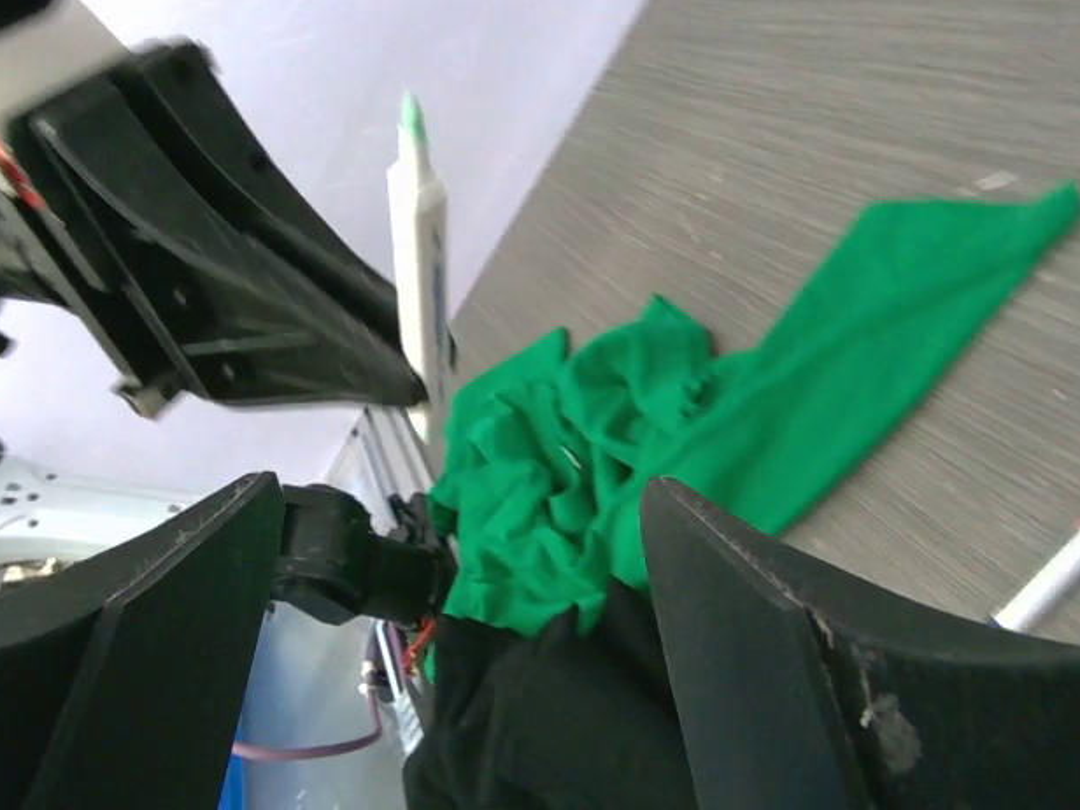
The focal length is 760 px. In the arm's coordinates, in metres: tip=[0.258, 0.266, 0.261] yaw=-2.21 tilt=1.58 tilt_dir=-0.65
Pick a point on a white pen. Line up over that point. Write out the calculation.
White pen: pixel (416, 188)
Where the gripper would land: (1018, 725)
Error right in the image: about 0.017 m (as if seen from straight overhead; perspective puts the point's pixel left of the landing spot)
Error up in the image: about 0.061 m
Image right, in the arm's axes = (cos(yaw), sin(yaw)) = (cos(-2.21), sin(-2.21)) = (-0.597, -0.803)
Image up, in the arm's axes = (-sin(yaw), cos(yaw)) = (0.803, -0.597)
Move = error right * image right + error up * image up = 0.017 * (-0.597, -0.803) + 0.061 * (0.803, -0.597) = (0.039, -0.050) m
Target = tip + move = (0.258, 0.266) + (0.039, -0.050) = (0.297, 0.216) m
Distance to move = sqrt(0.039^2 + (-0.050)^2) = 0.063 m
Lined up to begin with (within 0.02 m)? 0.063 >= 0.02, so no
